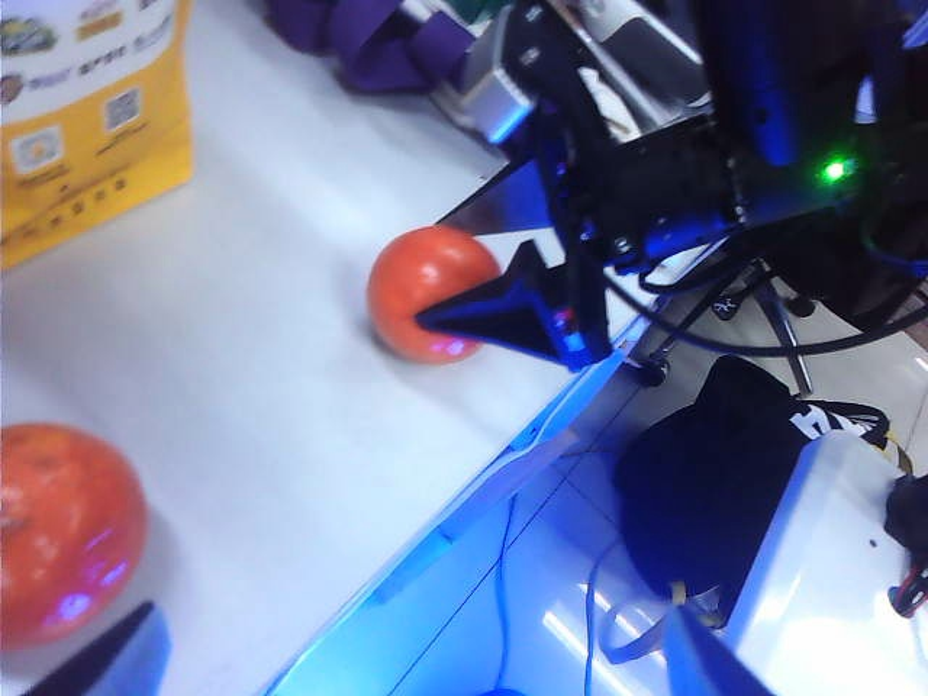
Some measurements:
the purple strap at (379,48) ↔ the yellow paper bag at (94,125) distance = 24.6cm
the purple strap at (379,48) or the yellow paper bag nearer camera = The yellow paper bag
